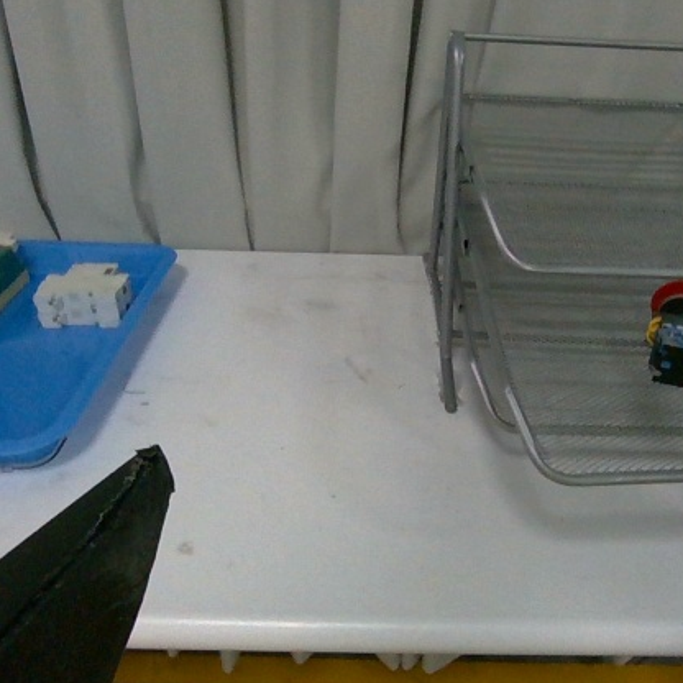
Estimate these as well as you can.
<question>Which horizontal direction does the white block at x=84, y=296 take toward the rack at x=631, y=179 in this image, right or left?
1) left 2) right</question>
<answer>2</answer>
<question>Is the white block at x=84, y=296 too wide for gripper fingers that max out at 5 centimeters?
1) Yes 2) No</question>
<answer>1</answer>
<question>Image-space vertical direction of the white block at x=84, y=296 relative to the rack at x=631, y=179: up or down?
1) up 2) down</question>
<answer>2</answer>
